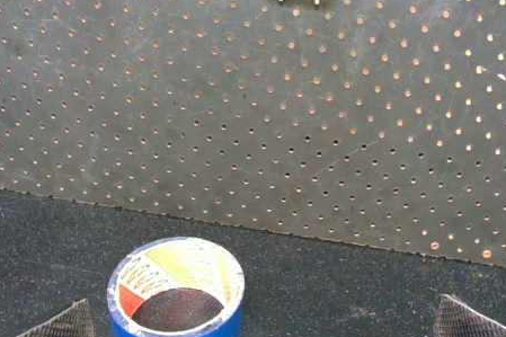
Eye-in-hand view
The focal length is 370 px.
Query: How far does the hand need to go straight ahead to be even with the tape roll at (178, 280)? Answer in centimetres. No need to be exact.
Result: Approx. 15 centimetres.
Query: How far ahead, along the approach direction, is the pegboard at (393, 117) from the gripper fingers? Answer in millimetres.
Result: 239 millimetres ahead.
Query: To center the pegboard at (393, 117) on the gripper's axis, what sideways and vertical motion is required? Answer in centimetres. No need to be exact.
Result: It's 11 centimetres right and 2 centimetres down.
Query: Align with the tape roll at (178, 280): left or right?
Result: Left, I think.
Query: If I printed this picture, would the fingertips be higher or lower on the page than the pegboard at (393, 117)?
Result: In the picture, the fingertips appear lower than the pegboard at (393, 117).
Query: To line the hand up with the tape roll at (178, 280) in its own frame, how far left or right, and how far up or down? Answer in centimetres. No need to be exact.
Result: Move 7 centimetres left and 13 centimetres down.
